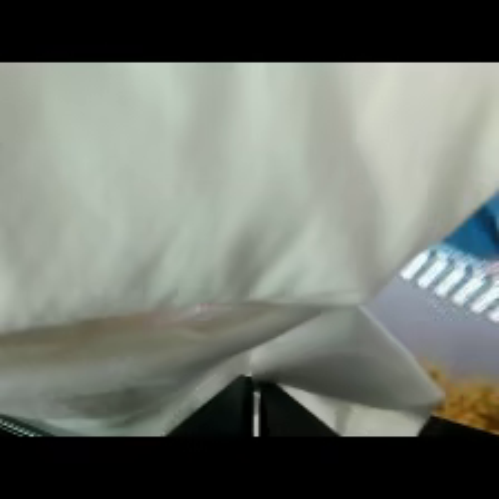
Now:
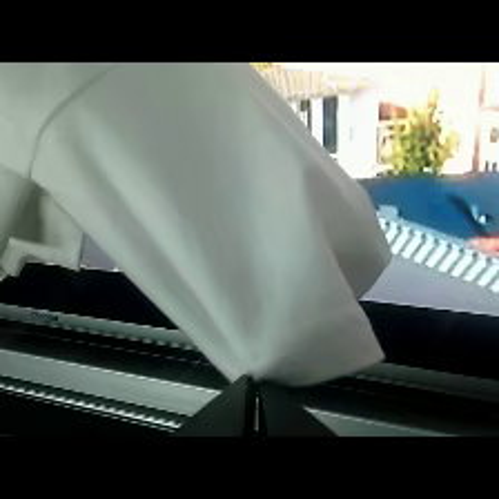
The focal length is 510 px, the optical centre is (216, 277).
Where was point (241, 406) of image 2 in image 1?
on the gripper
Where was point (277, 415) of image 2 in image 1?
on the gripper
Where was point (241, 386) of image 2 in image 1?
on the gripper
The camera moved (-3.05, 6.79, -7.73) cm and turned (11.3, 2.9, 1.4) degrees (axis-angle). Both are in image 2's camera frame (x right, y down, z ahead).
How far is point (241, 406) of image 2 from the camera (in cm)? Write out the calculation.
In image 1: it moves with the camera, so can't triangulate
Depth ≈ 13.4 cm
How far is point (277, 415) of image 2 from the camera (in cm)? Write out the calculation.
In image 1: it moves with the camera, so can't triangulate
Depth ≈ 12.6 cm
